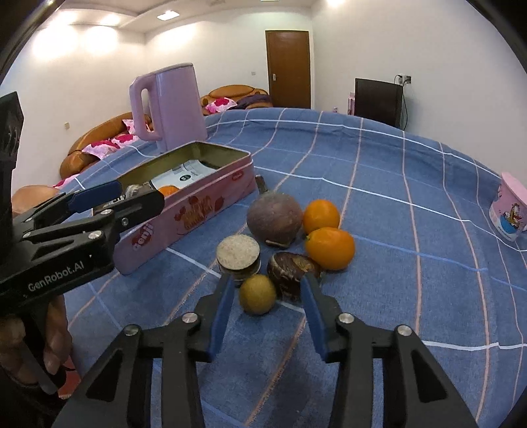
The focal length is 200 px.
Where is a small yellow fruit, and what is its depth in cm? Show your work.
Position in the image: (257, 295)
Edge pixels: (239, 303), (274, 286)
Span in pixels = √((274 − 239)² + (303 − 286)²) = 39 px
Physical span ≈ 2.6 cm
Distance = focal length × physical span / span in pixels = 200 × 2.6 / 39 = 13.3 cm
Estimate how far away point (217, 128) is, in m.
0.483
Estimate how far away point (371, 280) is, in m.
0.147
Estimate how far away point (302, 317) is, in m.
0.131
